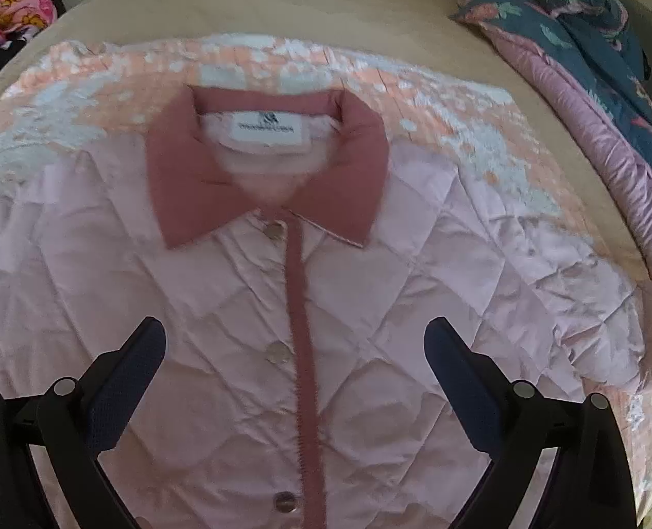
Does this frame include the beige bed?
yep

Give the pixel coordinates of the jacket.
(x=293, y=319)

